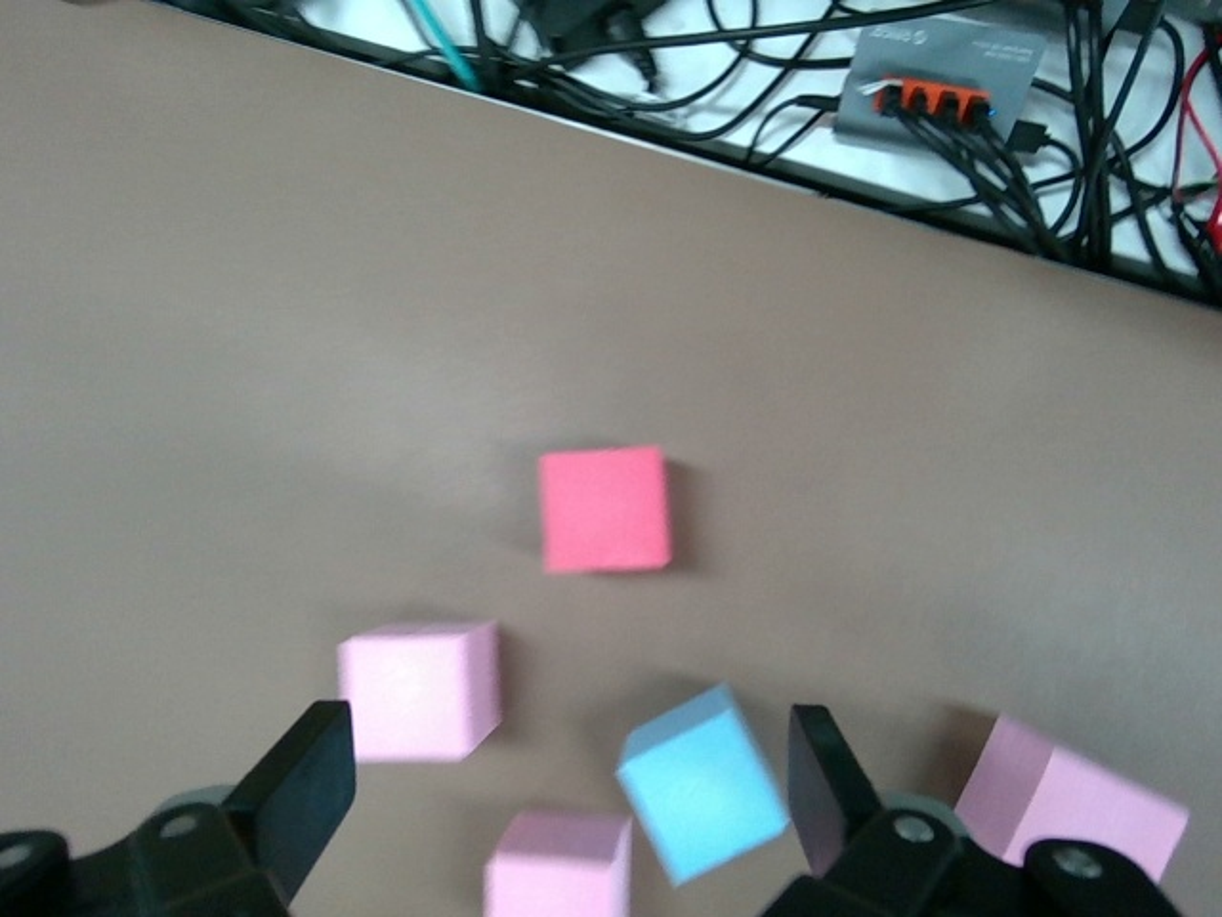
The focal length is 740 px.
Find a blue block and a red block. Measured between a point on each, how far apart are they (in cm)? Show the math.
Blue block: pixel (703, 784), depth ≈ 35.3 cm
Red block: pixel (606, 507), depth ≈ 36.7 cm
Offset across the image ≈ 14.0 cm
Depth offset = 36.7 - 35.3 = 1.4 cm
Distance = √(offset across the image² + depth offset²) = √(14.0² + 1.4²) = 14.1 cm
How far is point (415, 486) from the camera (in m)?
0.441
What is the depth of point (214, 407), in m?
0.459
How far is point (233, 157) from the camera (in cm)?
47.0
